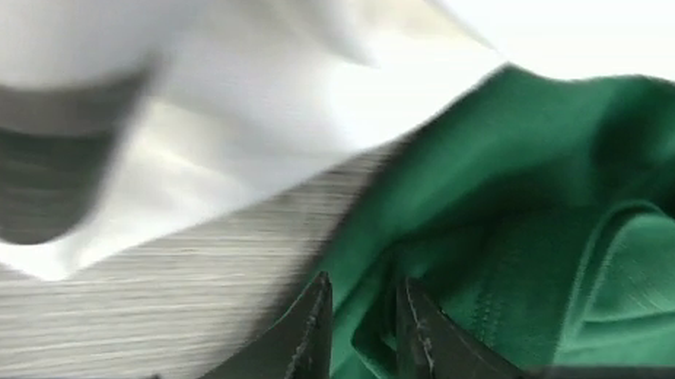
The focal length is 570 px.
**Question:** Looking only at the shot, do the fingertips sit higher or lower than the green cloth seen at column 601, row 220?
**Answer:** Lower

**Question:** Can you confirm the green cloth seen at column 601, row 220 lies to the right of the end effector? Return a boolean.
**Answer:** True

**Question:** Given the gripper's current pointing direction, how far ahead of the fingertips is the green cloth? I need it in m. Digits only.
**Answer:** 0.010

